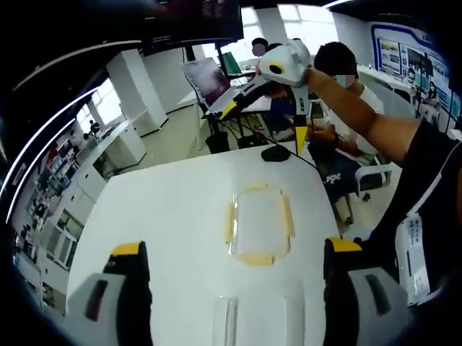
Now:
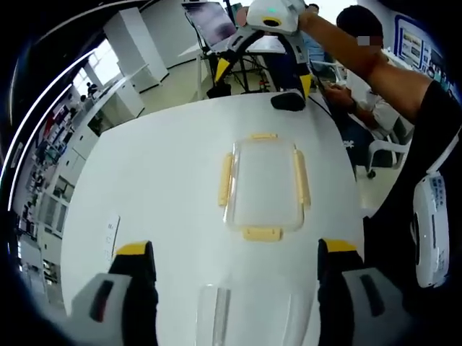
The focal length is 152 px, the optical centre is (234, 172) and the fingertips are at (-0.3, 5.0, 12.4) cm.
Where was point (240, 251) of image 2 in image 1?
[243, 274]
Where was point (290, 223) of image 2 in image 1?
[279, 251]
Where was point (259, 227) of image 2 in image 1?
[256, 255]
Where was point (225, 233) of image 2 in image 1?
[230, 262]
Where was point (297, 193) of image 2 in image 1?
[284, 228]
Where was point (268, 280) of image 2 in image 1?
[265, 295]
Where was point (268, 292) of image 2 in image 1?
[267, 304]
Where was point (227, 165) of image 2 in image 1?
[229, 212]
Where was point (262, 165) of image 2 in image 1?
[256, 209]
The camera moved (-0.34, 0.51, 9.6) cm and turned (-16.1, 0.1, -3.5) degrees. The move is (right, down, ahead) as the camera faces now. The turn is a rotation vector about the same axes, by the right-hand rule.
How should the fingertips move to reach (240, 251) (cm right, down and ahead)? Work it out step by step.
Match in image 1: (243, 274)
Lens distortion: too large to triangulate
Depth ≈ 23.1 cm
Right of the camera ≈ 1.0 cm
Down from the camera ≈ 13.4 cm
Offset = (right, down, depth) − fingertips = (1.0, 13.4, 23.1) − (-0.3, 5.0, 12.4) = (1.3, 8.4, 10.7) cm
Would the fingertips close on that exact spot? no
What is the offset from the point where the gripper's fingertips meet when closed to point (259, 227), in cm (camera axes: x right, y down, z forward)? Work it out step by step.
Match in image 1: (256, 255)
Lens distortion: too large to triangulate
Depth ≈ 24.6 cm
Right of the camera ≈ 4.3 cm
Down from the camera ≈ 9.5 cm
Offset = (right, down, depth) − fingertips = (4.3, 9.5, 24.6) − (-0.3, 5.0, 12.4) = (4.6, 4.5, 12.2) cm
Would the fingertips close on that exact spot? no
